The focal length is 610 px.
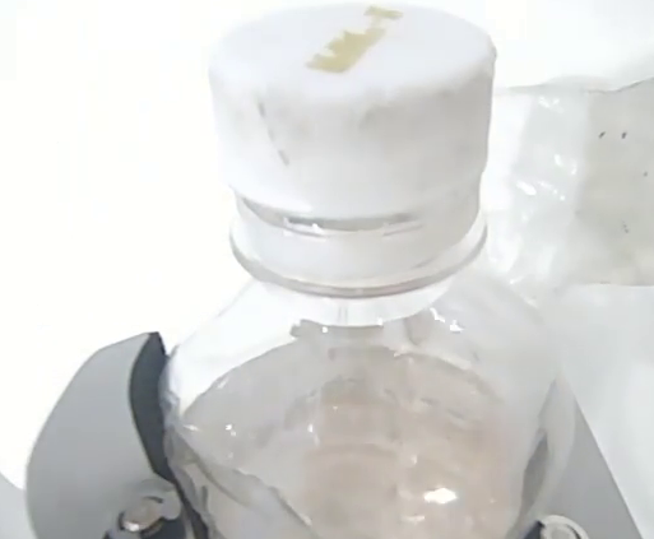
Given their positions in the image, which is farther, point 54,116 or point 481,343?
point 54,116

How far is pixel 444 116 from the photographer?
0.079 meters

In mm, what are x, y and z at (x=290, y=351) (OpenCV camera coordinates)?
(-5, 12, 90)

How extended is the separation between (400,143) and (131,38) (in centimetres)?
14.3

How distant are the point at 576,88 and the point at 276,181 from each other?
91mm

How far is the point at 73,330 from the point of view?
0.805ft

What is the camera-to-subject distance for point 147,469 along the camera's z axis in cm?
9.8

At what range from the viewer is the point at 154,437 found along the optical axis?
104mm

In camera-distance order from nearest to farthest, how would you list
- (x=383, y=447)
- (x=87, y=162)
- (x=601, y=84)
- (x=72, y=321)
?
(x=383, y=447), (x=601, y=84), (x=87, y=162), (x=72, y=321)

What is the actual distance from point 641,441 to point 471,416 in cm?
9.0

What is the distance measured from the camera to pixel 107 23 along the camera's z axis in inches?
7.77

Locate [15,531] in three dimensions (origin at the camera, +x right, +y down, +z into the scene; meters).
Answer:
(-0.813, 0.671, 1.508)

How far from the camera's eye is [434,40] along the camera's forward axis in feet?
0.275

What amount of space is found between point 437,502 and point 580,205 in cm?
9.0

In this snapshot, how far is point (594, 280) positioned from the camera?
0.147m

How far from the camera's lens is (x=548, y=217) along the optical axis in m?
0.149

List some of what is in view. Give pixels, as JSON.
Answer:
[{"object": "clear plastic bottle", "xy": [349, 326]}]

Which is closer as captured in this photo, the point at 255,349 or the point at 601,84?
the point at 255,349
